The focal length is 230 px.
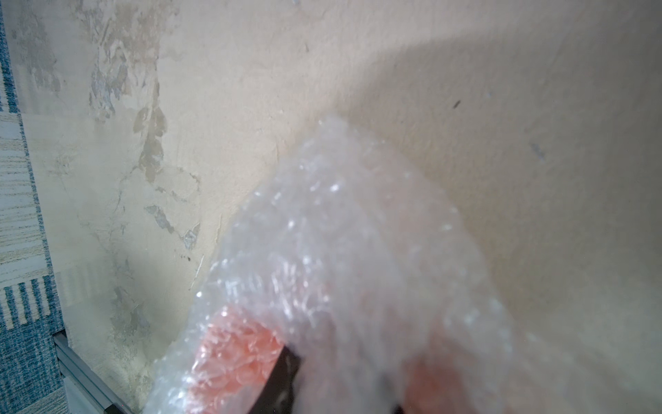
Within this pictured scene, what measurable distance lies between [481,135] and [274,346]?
0.346 feet

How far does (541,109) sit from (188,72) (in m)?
0.186

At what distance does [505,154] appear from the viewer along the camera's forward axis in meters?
0.082

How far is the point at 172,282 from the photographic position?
0.662 ft

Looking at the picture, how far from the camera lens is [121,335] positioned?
0.275 metres

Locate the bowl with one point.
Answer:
(233, 358)

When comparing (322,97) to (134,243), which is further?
(134,243)

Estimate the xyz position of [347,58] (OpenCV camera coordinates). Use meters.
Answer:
(0.009, -0.060, 0.103)

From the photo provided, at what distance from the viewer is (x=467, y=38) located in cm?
8.2

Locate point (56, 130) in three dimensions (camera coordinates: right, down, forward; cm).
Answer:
(-32.1, -8.2, 27.4)

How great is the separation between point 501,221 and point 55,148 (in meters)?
0.451

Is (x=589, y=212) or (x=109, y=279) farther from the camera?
(x=109, y=279)

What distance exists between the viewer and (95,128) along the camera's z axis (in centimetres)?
22.6

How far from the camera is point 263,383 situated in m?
0.084

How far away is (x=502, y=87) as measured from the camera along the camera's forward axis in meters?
0.080

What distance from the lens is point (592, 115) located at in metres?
0.071

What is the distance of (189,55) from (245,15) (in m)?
0.051

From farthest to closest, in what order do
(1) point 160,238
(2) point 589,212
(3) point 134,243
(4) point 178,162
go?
(3) point 134,243 > (1) point 160,238 > (4) point 178,162 > (2) point 589,212
